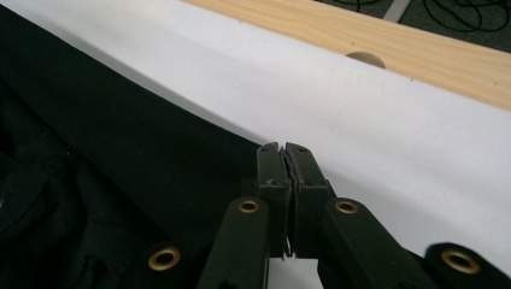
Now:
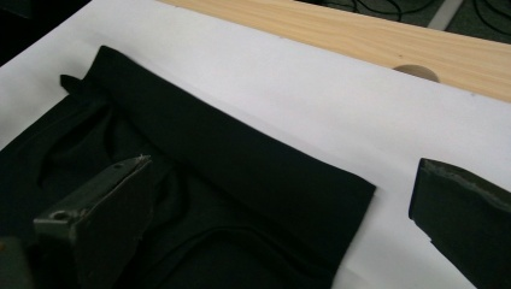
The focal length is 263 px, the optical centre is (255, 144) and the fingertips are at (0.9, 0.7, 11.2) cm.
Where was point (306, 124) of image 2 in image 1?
[263, 109]
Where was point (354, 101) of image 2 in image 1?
[309, 86]
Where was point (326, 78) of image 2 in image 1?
[283, 64]
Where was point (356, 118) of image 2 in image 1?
[310, 102]
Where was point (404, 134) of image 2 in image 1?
[353, 116]
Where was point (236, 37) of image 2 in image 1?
[195, 21]
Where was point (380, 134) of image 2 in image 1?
[332, 117]
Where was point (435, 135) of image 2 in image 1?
[379, 117]
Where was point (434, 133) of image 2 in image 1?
[378, 114]
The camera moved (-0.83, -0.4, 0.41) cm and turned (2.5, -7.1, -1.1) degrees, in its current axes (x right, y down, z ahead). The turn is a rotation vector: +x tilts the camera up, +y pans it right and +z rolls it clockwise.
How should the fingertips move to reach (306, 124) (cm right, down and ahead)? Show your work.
Match in image 1: (263, 109)
Lens distortion: small
Corrected for the turn = (263, 109) rotated by (-2.5, 7.1, 1.1) degrees = (296, 121)
Shift in x = 296 − 306 = -10 px
Pixels from centre = 296 − 255 = 41 px
Depth = (focal length × move right − pixels from centre × move ahead) ÷ shift = (263 × (-0.83) − 41 × 0.41) ÷ (-10) = (-218.29 − 16.81) ÷ (-10) = -235.1 ÷ (-10) = 23.5 cm
Right of the camera = (x − centre x) × depth ÷ focal length = (306 − 255) × 23.5 ÷ 263 = 4.6 cm
Down from the camera = (y − centre y) × depth ÷ focal length = (124 − 144) × 23.5 ÷ 263 = -1.8 cm
Offset = (right, down, depth) − fingertips = (4.6, -1.8, 23.5) − (0.9, 0.7, 11.2) = (3.7, -2.5, 12.3) cm
Between the fingers? no
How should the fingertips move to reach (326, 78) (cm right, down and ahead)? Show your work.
Match in image 1: (283, 64)
Lens distortion: small
Corrected for the turn = (283, 64) rotated by (-2.5, 7.1, 1.1) degrees = (317, 76)
Shift in x = 317 − 326 = -9 px, too small to triangulate
Depth by eye ≈ 26.3 cm
Right of the camera = (x − centre x) × depth ÷ focal length = (326 − 255) × 26.3 ÷ 263 = 7.1 cm
Down from the camera = (y − centre y) × depth ÷ focal length = (78 − 144) × 26.3 ÷ 263 = -6.6 cm
Offset = (right, down, depth) − fingertips = (7.1, -6.6, 26.3) − (0.9, 0.7, 11.2) = (6.2, -7.3, 15.1) cm
Between the fingers? no
